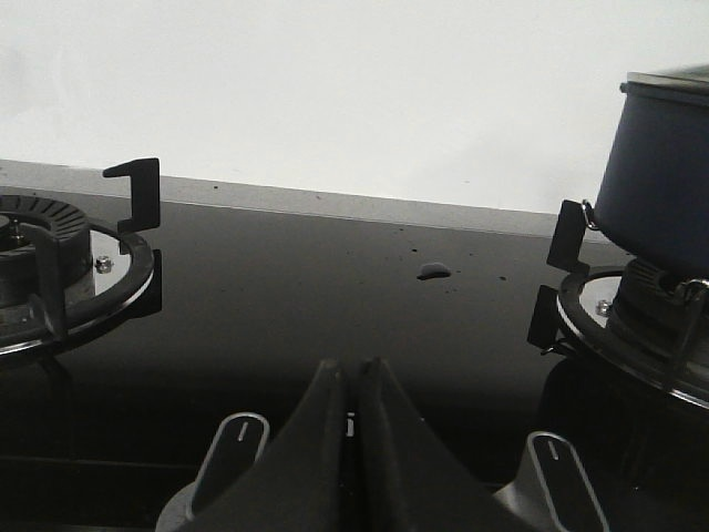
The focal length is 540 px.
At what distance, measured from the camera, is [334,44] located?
516 millimetres

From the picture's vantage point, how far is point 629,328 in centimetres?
32.4

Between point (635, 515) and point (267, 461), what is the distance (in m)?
0.194

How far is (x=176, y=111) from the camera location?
20.95 inches

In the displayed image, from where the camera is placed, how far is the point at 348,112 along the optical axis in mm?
540

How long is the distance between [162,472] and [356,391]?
0.131m

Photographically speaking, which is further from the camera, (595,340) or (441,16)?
(441,16)

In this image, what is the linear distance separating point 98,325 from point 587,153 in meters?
0.484

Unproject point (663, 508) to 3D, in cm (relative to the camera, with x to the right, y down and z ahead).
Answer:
(12.0, 10.3, 21.4)

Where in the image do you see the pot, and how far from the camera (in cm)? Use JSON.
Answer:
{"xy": [659, 178], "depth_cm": 27.7}

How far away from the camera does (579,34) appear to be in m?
0.523

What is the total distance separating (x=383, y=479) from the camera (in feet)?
0.242

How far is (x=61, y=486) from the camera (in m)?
0.195

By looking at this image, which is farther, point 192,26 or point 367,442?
point 192,26

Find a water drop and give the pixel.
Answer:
[432,269]

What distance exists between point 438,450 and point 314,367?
0.205m

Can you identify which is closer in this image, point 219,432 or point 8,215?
point 219,432

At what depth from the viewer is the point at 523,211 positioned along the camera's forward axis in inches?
23.04

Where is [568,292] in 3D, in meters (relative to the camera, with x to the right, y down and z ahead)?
(0.143, 0.032, 0.367)
